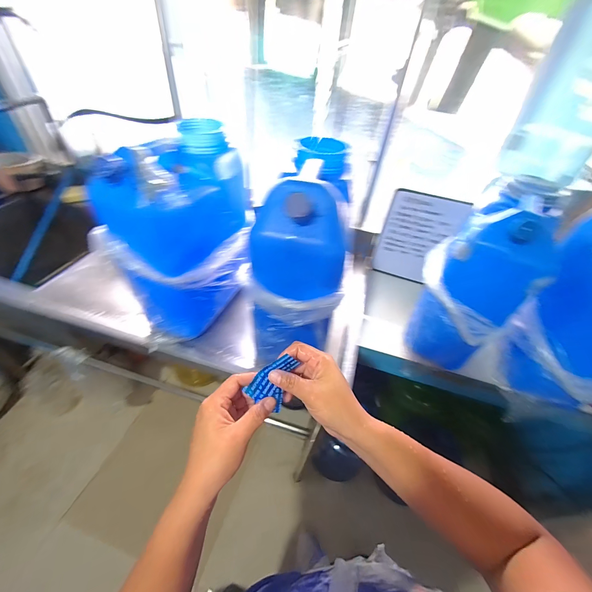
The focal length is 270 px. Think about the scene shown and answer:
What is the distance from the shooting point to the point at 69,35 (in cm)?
103.9

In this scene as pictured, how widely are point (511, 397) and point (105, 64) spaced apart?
189.2cm

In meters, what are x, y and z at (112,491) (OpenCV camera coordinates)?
(-0.766, 0.814, 1.124)

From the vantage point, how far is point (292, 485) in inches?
47.28

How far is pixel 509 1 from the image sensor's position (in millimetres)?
1097

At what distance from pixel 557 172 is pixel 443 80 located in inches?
36.12

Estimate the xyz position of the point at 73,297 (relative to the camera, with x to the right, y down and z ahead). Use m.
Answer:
(-0.622, 0.004, 0.752)

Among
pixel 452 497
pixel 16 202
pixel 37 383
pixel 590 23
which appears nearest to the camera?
pixel 452 497

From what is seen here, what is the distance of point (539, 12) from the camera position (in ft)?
3.427

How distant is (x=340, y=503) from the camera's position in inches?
46.90

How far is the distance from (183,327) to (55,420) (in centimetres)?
112.4

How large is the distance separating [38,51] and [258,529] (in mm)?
2011

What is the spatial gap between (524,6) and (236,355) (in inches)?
67.70

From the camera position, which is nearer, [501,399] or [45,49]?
[501,399]

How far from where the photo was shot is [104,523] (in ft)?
3.524

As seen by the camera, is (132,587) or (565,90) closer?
(132,587)

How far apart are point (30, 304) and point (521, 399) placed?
1267 mm

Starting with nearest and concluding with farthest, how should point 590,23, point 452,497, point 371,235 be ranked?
point 452,497 → point 590,23 → point 371,235

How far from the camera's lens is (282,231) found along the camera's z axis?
0.400 meters

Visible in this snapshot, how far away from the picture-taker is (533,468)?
3.210 feet

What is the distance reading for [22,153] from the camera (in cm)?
110.3

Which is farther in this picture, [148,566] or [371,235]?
[371,235]

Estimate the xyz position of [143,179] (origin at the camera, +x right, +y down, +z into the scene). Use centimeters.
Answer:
(-24.5, -18.8, 43.5)
